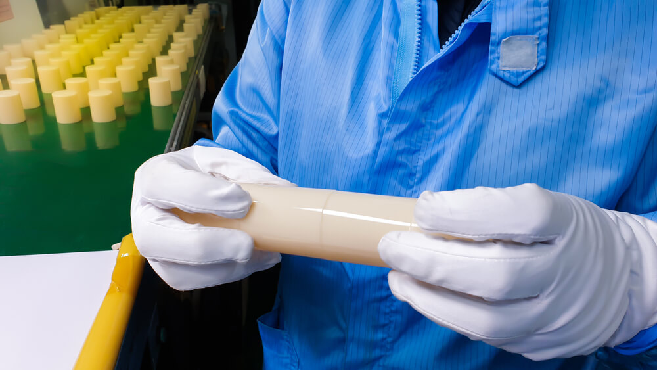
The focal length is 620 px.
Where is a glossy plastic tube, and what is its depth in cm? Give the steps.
Position in the image: (318, 221)
Opposite edges: (174, 211), (416, 225)
Size in the image = sqrt((416 - 174)^2 + (225 - 211)^2) = 242 px
Actual size: about 16.2 cm
Depth = focal length * actual size / size in the image = 620 * 16.2 / 242 = 41.5 cm
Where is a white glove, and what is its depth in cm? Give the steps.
Position in the image: (192, 196)
Opposite edges: (186, 148), (207, 285)
Size in the image = sqrt((207 - 186)^2 + (285 - 148)^2) = 139 px
Actual size: about 9.6 cm
Depth = focal length * actual size / size in the image = 620 * 9.6 / 139 = 42.8 cm
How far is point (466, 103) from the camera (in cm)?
43.1
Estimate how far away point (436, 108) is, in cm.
43.4
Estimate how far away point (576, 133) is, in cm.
41.2
